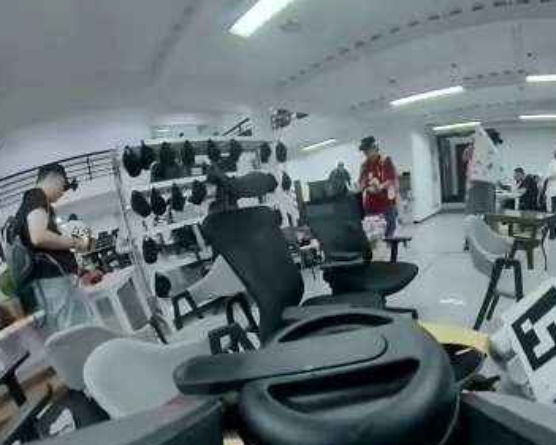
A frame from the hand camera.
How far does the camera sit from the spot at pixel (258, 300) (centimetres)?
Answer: 92.7 centimetres
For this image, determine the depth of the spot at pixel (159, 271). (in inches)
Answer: 92.2 inches
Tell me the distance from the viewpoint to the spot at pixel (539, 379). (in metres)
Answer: 0.073 metres
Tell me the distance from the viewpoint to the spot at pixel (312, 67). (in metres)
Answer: 3.490 metres
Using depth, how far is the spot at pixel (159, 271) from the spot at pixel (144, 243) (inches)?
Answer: 12.1 inches
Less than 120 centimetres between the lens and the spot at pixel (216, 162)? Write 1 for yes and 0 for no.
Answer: 0
